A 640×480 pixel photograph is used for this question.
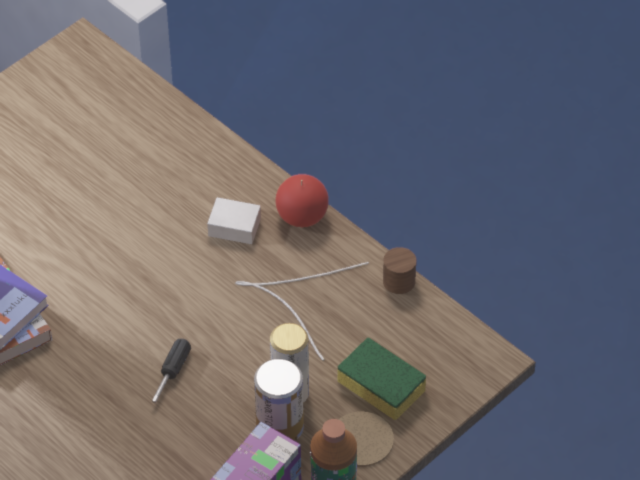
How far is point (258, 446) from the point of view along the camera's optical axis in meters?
3.15

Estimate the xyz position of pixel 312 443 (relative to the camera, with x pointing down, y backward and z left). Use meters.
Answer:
(0.273, -3.159, 0.010)

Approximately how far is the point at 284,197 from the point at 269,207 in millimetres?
74

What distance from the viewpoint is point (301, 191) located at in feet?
11.40

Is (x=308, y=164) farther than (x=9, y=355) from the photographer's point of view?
Yes

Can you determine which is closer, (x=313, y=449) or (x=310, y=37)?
(x=313, y=449)

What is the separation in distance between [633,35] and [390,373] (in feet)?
6.48

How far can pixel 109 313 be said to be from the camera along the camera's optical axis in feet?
11.23

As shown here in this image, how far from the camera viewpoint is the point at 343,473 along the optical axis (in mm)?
3163

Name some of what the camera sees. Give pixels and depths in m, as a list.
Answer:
- sponge (381,378): 3.303 m
- box (234,220): 3.493 m

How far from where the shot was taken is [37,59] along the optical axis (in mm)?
3744

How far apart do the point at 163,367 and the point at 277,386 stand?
22.0cm

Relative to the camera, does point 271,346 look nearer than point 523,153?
Yes

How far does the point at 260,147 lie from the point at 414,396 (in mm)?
1653

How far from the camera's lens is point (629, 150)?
16.006ft

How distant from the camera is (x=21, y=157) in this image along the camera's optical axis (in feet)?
11.85

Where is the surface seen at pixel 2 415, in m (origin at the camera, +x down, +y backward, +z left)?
(0.247, -3.309, 0.447)

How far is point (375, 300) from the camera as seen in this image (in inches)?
135.25
